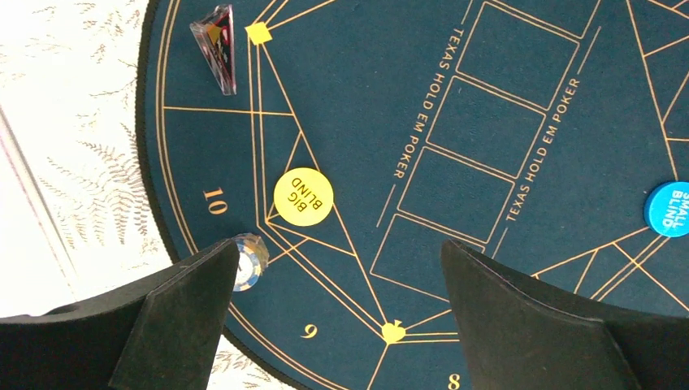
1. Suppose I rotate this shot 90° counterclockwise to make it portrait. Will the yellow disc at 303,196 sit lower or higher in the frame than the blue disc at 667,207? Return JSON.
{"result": "lower"}
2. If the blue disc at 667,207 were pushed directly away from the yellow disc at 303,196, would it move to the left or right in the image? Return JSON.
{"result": "right"}
